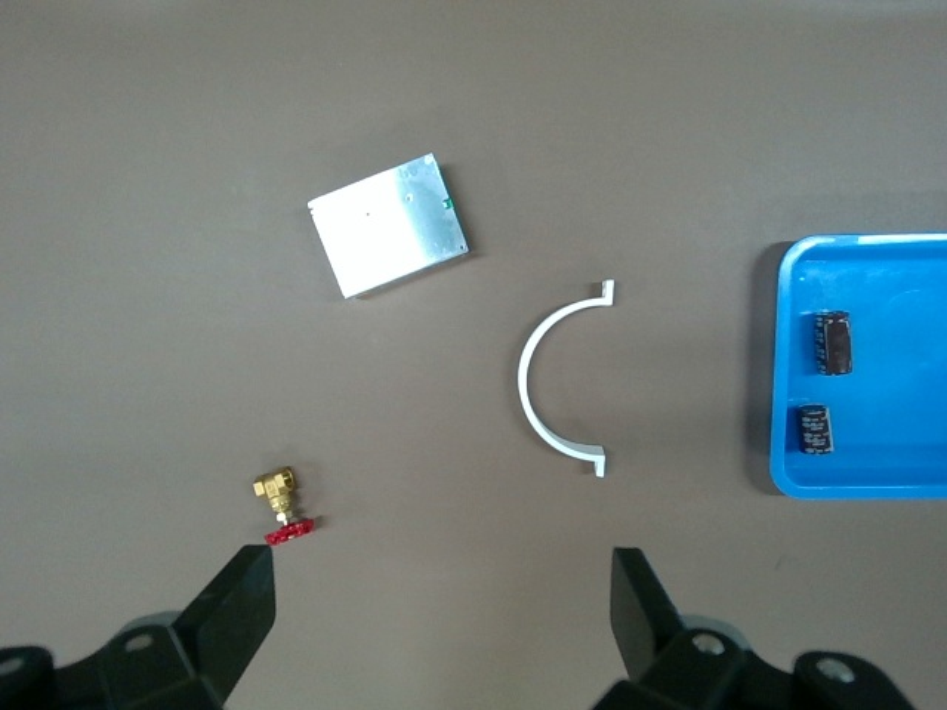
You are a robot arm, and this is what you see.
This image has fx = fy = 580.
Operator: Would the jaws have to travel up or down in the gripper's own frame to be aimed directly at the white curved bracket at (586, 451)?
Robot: down
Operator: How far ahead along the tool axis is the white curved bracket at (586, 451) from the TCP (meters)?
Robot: approximately 0.421 meters
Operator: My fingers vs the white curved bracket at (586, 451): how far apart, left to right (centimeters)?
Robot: 12.1 centimeters to the right
